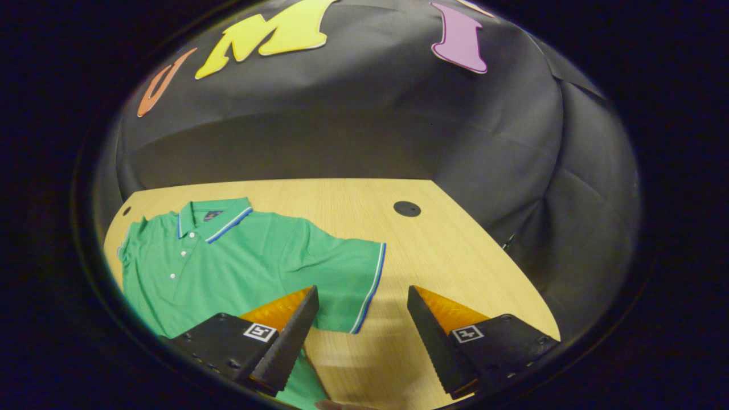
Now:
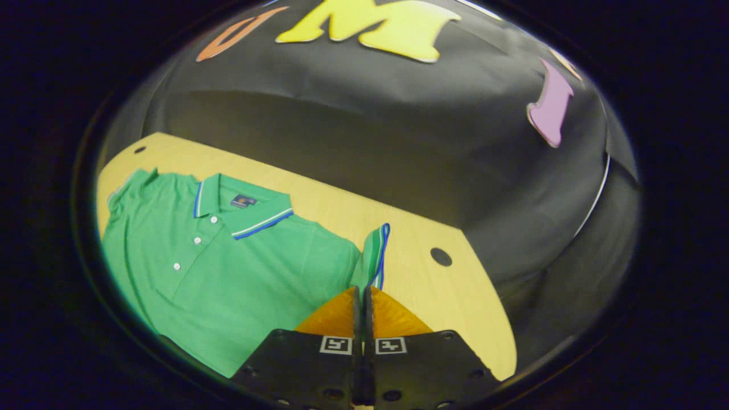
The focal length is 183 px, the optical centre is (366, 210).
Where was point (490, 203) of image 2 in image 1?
[444, 146]
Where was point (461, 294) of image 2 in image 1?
[439, 241]
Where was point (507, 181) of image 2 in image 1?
[449, 118]
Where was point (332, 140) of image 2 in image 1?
[267, 141]
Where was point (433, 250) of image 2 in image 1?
[396, 205]
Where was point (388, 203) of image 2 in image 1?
[344, 176]
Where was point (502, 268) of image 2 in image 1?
[488, 207]
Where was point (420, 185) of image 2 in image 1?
[362, 151]
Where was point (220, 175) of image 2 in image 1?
[191, 203]
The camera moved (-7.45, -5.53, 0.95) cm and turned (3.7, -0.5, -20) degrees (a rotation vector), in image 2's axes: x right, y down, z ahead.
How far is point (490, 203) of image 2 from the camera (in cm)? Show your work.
In image 1: (444, 146)
Lens distortion: too large to triangulate
Depth by eye ~ 38.2 cm
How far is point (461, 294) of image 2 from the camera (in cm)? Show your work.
In image 1: (439, 241)
Lens distortion: too large to triangulate
Depth by eye ~ 25.5 cm
